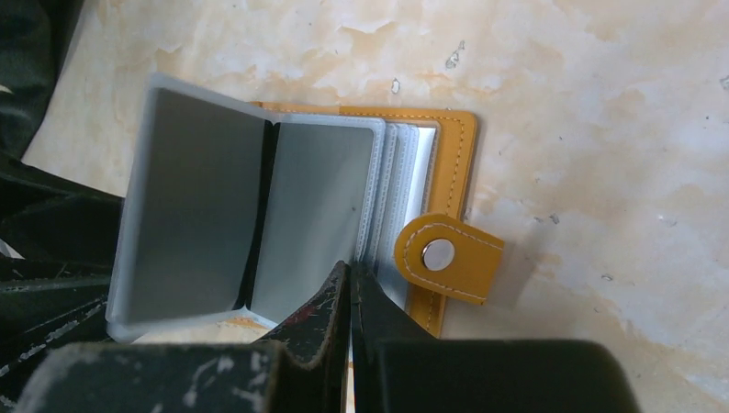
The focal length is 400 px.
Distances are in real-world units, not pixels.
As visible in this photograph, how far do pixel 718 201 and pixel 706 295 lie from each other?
0.03 m

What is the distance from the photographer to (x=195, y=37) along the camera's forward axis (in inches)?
9.18

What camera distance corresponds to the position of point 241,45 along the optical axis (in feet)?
0.69

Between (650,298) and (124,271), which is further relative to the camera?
(124,271)

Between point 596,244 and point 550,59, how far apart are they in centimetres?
6.0

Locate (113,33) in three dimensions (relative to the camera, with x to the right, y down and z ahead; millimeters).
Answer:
(-184, -127, 289)

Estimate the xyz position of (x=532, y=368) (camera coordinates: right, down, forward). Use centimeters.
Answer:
(1.4, 1.4, 3.3)

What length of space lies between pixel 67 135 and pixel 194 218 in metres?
0.25

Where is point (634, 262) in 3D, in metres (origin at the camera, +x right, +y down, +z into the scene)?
(0.077, 0.016, 0.112)

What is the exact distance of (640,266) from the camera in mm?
111

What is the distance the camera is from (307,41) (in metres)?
0.18

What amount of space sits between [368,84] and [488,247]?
0.272 ft

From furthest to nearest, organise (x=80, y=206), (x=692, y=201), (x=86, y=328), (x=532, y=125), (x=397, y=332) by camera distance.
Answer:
1. (x=80, y=206)
2. (x=86, y=328)
3. (x=532, y=125)
4. (x=692, y=201)
5. (x=397, y=332)

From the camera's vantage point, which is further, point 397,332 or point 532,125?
point 532,125

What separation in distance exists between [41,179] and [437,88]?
17.5 cm

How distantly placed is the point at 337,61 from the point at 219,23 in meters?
0.09

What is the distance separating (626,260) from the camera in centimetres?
11.3

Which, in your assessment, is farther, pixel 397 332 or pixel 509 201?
pixel 509 201

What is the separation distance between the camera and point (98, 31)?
0.988ft

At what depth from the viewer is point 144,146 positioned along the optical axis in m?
0.14

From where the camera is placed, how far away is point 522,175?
0.13 m

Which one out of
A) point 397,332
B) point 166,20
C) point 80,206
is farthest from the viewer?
point 166,20

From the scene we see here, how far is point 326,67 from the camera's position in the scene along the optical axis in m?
0.18
